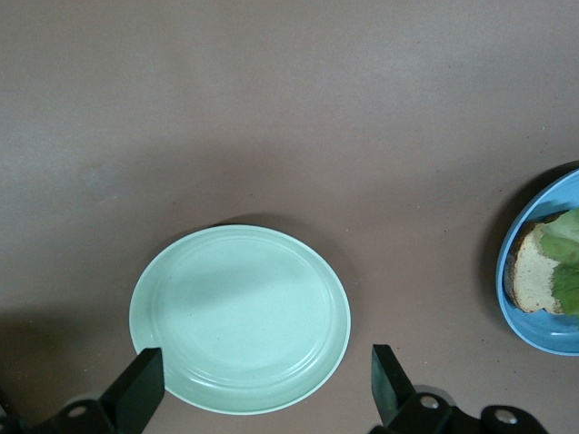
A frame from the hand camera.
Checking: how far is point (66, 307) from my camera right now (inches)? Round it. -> 13 in.
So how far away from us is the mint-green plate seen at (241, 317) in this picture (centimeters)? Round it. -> 34 cm, roughly.
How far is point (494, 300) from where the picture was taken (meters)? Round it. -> Close to 0.35 m.
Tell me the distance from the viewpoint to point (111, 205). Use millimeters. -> 308 mm.
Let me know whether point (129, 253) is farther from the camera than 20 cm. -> yes
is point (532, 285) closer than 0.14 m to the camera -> no
